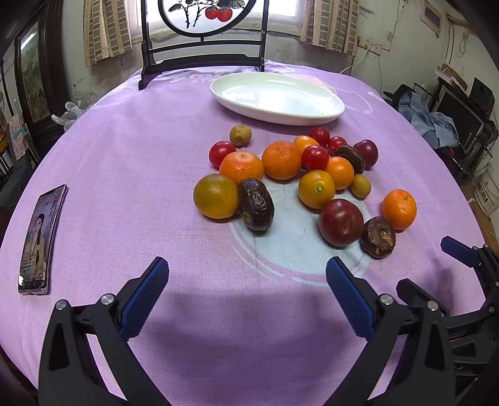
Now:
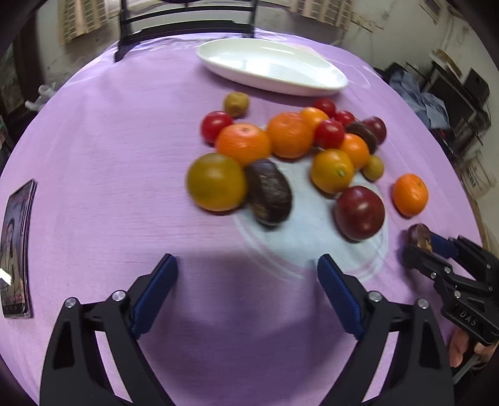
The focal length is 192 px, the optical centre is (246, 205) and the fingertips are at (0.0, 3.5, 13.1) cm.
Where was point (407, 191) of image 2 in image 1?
[394, 206]
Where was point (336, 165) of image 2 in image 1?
[316, 183]
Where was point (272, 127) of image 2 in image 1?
[265, 154]
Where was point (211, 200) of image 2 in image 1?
[210, 209]
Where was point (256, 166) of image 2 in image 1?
[245, 183]
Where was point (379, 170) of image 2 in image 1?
[365, 187]
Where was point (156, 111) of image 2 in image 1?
[174, 139]
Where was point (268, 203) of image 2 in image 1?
[252, 210]
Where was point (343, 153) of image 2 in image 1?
[325, 173]
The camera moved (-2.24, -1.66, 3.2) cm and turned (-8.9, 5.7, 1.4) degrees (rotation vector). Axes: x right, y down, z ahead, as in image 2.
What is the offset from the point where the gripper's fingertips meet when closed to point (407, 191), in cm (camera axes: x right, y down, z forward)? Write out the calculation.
Match in image 1: (394, 206)
Lens distortion: too large to triangulate
Depth ≈ 14.3 cm
Right of the camera ≈ 16.2 cm
Down from the camera ≈ -1.4 cm
Offset = (right, down, depth) - fingertips = (16.2, -1.4, 14.3) - (0.0, 3.5, 13.1) = (16.2, -4.9, 1.2) cm
Would the fingertips close on that exact spot? no
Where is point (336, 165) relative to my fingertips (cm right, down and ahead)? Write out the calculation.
Match in image 1: (316, 183)
Lens distortion: too large to triangulate
Depth ≈ 12.9 cm
Right of the camera ≈ 6.6 cm
Down from the camera ≈ -2.9 cm
Offset = (right, down, depth) - fingertips = (6.6, -2.9, 12.9) - (0.0, 3.5, 13.1) = (6.6, -6.4, -0.2) cm
Would the fingertips close on that exact spot? no
